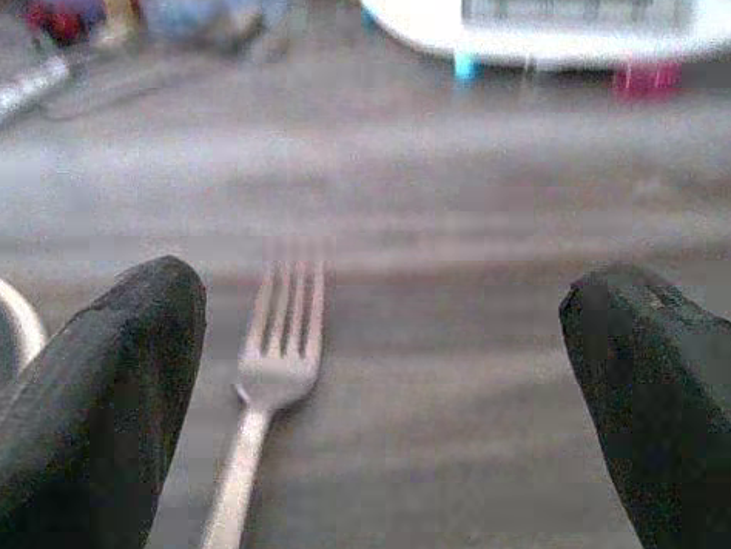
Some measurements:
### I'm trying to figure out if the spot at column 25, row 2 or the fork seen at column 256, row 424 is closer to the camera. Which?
the fork seen at column 256, row 424

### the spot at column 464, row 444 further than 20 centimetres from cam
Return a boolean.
false

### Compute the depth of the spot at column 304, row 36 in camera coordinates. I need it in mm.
406 millimetres

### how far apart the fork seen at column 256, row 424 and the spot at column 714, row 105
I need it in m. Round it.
0.28 metres

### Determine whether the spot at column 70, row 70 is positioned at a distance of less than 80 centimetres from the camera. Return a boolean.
true

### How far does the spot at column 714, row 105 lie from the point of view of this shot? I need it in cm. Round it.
31 centimetres

